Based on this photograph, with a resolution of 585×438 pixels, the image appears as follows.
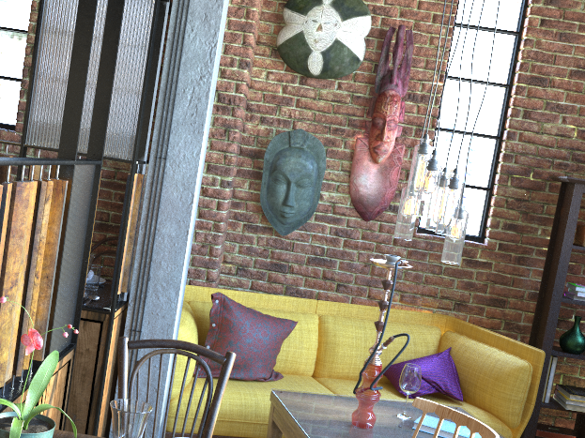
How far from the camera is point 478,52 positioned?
5.01m

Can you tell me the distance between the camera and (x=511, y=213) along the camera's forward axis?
195 inches

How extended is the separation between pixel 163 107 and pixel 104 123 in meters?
0.83

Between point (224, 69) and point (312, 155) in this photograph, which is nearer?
point (224, 69)

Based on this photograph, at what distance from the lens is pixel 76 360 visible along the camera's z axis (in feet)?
10.5

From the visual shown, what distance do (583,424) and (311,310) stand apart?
168cm

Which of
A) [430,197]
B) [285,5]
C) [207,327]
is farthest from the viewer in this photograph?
[285,5]

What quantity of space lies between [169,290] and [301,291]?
5.38 ft

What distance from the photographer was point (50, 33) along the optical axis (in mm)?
3126

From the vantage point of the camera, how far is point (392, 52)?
16.0 feet

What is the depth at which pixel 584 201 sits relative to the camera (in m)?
4.95

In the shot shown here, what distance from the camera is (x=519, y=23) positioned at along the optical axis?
16.3 ft

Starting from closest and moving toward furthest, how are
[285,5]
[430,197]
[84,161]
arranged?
[84,161] < [430,197] < [285,5]

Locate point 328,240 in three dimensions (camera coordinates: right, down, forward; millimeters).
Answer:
(210, 129, 4955)

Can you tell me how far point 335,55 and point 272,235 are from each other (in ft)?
3.65

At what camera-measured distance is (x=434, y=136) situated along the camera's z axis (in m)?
5.00

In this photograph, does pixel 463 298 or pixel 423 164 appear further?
pixel 463 298

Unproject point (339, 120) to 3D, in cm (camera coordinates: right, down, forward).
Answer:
(27, -58, 490)

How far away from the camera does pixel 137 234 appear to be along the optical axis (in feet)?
11.8

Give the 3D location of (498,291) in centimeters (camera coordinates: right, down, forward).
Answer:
(122, 43, 498)

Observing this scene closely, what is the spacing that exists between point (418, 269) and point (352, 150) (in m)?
0.81

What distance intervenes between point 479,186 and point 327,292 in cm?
112

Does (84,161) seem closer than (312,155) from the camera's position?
Yes
